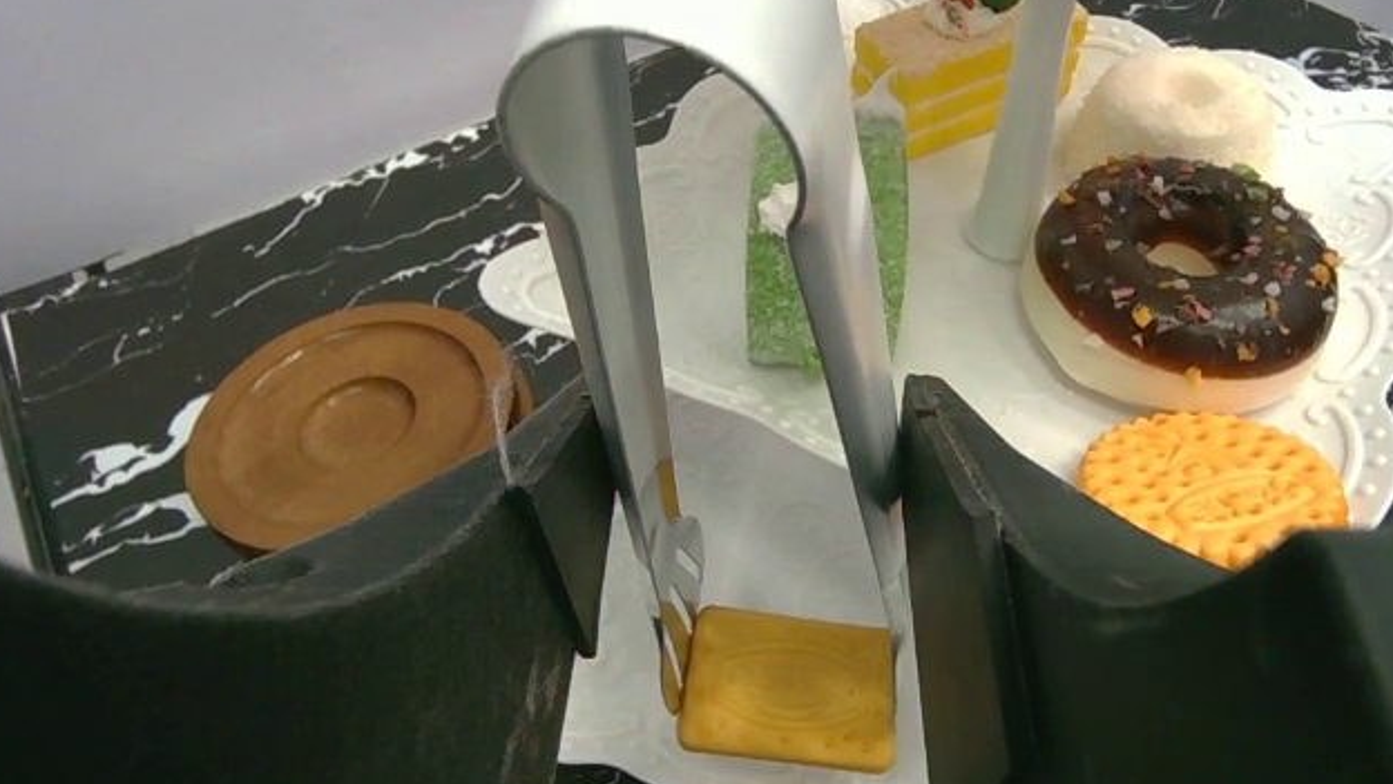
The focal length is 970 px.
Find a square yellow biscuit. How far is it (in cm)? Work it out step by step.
Position in the image: (789, 686)
Opposite edges: (685, 676), (892, 701)
Span in the image = √((892 − 685)² + (701 − 676)²) = 209 px
Real span ≈ 3.1 cm
Distance = focal length × real span / span in the image = 970 × 3.1 / 209 = 14.4 cm
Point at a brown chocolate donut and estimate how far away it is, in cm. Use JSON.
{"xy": [1184, 262], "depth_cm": 22.2}
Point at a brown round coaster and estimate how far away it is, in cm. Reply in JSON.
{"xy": [342, 418], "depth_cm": 34.1}
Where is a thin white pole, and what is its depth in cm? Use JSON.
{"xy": [1034, 27], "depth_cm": 21.4}
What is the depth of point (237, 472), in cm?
32.2
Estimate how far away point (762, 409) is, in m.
0.208
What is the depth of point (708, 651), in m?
0.145
